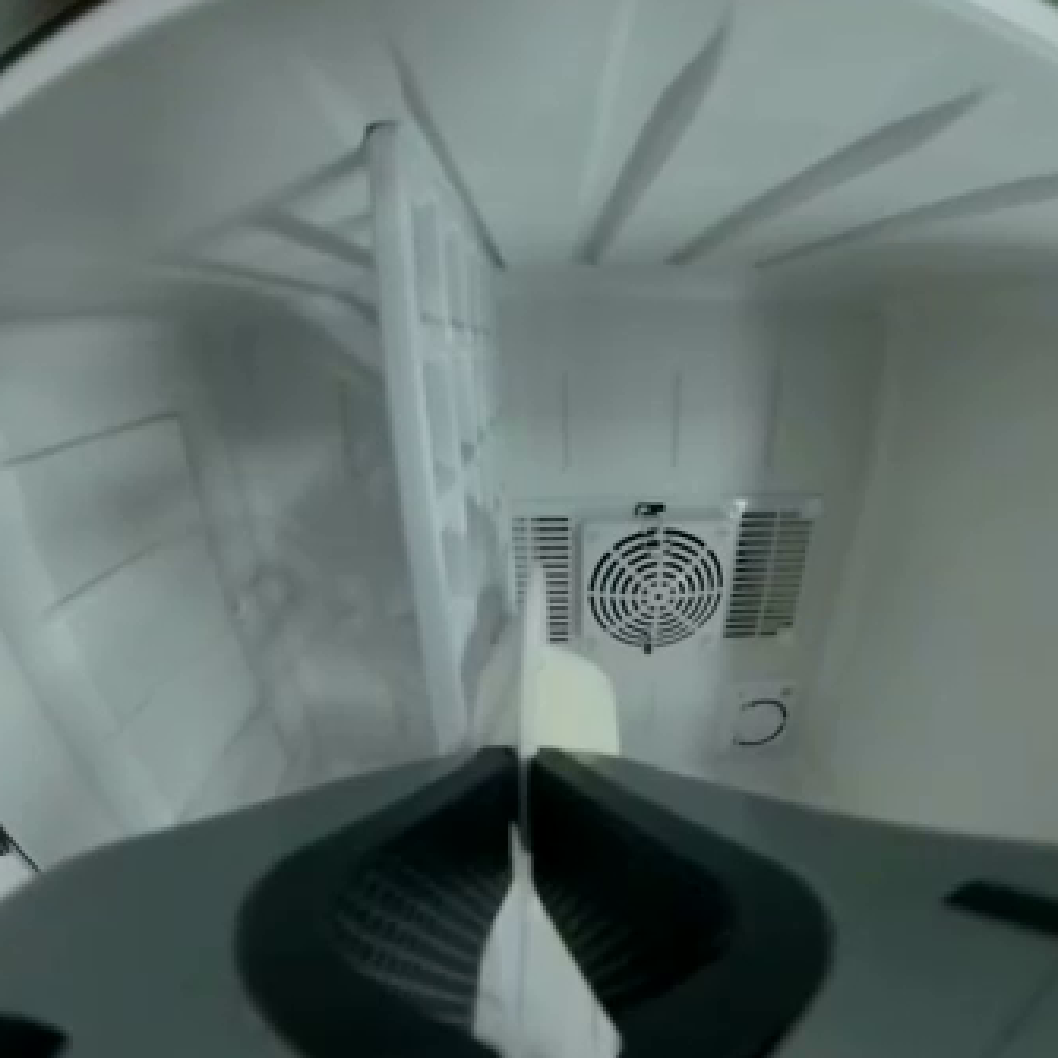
Q: How wide is the round fan seen at (658,582), for grasping purposes?
A: 0.080 metres
Q: Let me know the depth of the round fan seen at (658,582).
A: 0.268 metres
